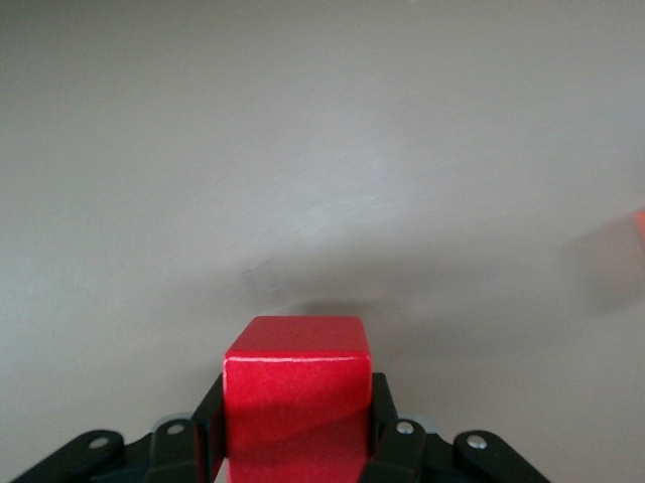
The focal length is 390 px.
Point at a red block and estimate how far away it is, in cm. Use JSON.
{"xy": [296, 371], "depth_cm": 12.8}
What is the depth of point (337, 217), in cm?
23.4
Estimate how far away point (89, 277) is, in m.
0.238
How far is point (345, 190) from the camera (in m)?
0.234
